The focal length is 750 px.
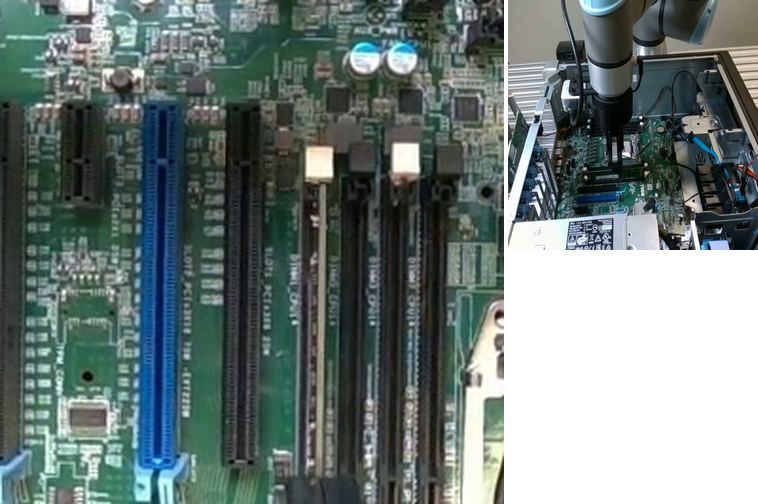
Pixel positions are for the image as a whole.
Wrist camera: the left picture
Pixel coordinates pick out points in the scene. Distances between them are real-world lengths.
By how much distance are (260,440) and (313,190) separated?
66 millimetres

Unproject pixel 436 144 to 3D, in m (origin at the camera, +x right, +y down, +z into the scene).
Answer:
(0.044, -0.025, 0.175)

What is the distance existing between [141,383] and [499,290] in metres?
0.094

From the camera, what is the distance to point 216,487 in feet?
0.642

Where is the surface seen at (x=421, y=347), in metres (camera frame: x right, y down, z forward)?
(0.044, 0.024, 0.192)

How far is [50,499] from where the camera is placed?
0.642ft

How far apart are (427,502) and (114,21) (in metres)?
0.148

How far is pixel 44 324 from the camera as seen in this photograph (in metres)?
0.195

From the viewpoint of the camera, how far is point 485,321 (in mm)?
193

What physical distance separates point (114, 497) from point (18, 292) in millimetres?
58

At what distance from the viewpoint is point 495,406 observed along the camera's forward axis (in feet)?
0.633

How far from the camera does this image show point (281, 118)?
0.630 ft

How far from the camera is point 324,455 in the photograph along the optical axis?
192mm

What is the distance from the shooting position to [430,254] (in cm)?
19.1

